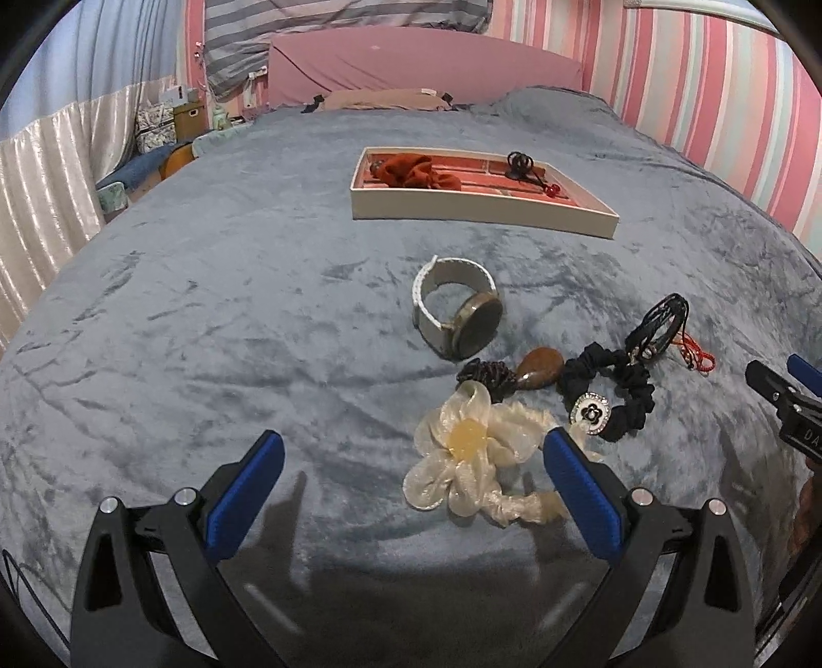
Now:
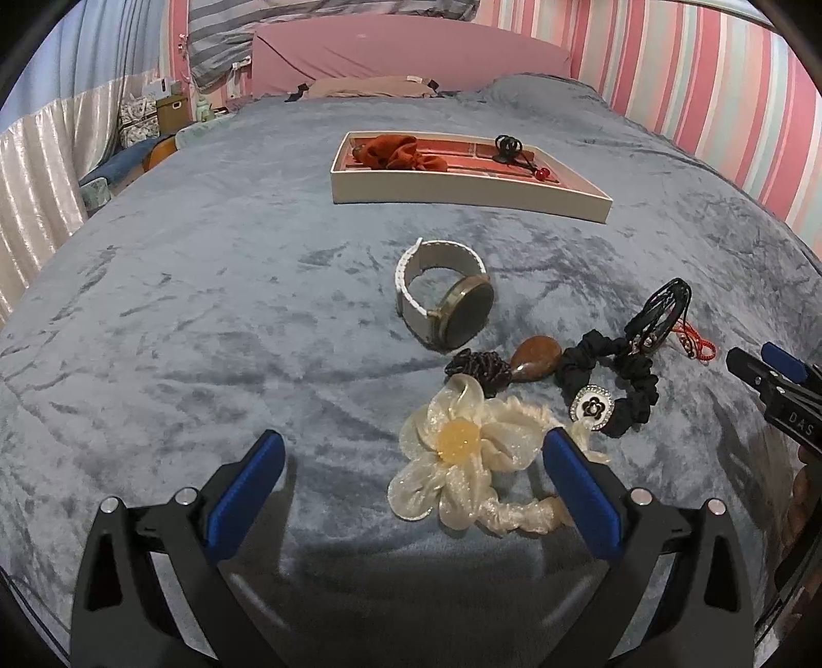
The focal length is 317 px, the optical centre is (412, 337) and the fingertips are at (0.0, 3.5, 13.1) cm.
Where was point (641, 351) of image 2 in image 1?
[641, 362]
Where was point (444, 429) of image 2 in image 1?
[454, 429]
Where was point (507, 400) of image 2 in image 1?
[512, 405]
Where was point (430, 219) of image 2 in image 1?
[445, 236]
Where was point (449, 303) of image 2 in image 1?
[461, 317]
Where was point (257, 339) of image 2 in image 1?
[284, 346]
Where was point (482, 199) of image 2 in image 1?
[494, 216]
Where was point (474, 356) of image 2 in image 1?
[483, 365]
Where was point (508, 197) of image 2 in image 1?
[519, 214]
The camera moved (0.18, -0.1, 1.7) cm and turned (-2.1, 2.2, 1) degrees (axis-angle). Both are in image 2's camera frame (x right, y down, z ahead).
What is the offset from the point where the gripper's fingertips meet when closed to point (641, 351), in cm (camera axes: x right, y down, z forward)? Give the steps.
In image 1: (641, 362)
Lens distortion: significant, but it mostly cancels in the depth
Without the rotation = (641, 362) rotated by (2.1, -2.2, -1) degrees = (623, 346)
Parallax in x = 623 − 641 = -18 px
Pixels from centre = 623 − 412 = 211 px
Depth = (focal length × move right − pixels from centre × move ahead) / parallax = (317 × 0.18 − 211 × 1.7) / (-18) = (57.06 − 358.7) / (-18) = -301.64 / (-18) = 16.8 cm
Right of the camera ≈ 15.0 cm
Down from the camera ≈ 0.9 cm
Offset = (right, down, depth) − fingertips = (15.0, 0.9, 16.8) − (0.0, 3.5, 13.1) = (15.0, -2.6, 3.7) cm
Between the fingers? no
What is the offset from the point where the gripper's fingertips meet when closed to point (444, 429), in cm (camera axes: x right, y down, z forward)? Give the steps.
In image 1: (454, 429)
Lens distortion: small
Without the rotation = (454, 429) rotated by (2.1, -2.2, -1) degrees = (443, 416)
Parallax in y = 416 − 429 = -13 px
Pixels from centre = 416 − 337 = 79 px
Depth = (focal length × move down − pixels from centre × move ahead) / parallax = (317 × (-0.1) − 79 × 1.7) / (-13) = (-31.7 − 134.3) / (-13) = -166 / (-13) = 12.8 cm
Right of the camera = (x − centre x) × depth / focal length = (444 − 412) × 12.8 / 317 = 1.3 cm
Down from the camera = (y − centre y) × depth / focal length = (429 − 337) × 12.8 / 317 = 3.7 cm
Offset = (right, down, depth) − fingertips = (1.3, 3.7, 12.8) − (0.0, 3.5, 13.1) = (1.3, 0.2, -0.3) cm
Between the fingers? yes
